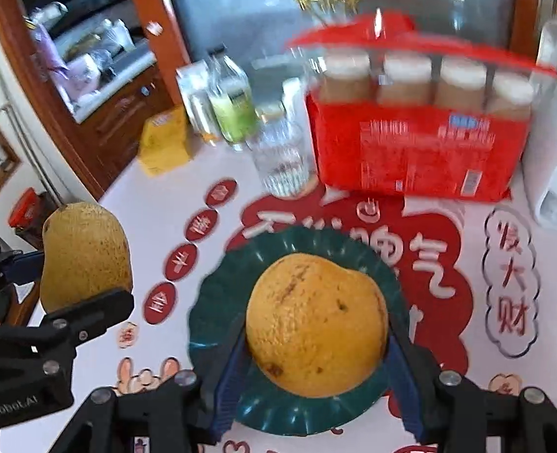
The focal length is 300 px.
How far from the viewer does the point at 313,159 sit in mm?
444

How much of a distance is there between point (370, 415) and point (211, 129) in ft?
1.767

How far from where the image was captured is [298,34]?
0.448 metres

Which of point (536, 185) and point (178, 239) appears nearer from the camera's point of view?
point (536, 185)

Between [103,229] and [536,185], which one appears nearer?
[103,229]

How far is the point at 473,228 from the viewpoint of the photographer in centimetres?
34.0

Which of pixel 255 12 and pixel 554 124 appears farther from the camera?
pixel 255 12

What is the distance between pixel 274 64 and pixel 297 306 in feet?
1.715

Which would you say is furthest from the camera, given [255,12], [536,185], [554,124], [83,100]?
[83,100]

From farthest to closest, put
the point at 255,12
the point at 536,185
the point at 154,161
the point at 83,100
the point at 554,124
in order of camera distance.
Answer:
the point at 83,100
the point at 154,161
the point at 255,12
the point at 536,185
the point at 554,124

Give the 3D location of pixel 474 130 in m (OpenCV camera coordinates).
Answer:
(0.217, -0.113, 0.273)

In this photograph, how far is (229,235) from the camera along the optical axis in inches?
16.73

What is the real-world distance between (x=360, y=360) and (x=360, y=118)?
0.286 m

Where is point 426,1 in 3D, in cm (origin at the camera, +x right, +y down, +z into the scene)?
(20.6, -34.6, 31.6)

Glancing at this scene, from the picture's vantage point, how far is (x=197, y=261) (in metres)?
0.408

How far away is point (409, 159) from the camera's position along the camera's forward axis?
13.18 inches

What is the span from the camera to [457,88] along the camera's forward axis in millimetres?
257

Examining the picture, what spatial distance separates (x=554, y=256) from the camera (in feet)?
0.911

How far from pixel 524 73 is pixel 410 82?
148 mm

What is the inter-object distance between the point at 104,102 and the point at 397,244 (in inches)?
55.21

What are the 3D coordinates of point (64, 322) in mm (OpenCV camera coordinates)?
(-96, 39, 102)

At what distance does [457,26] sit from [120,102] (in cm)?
142.8

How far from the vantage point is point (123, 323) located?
1.219ft
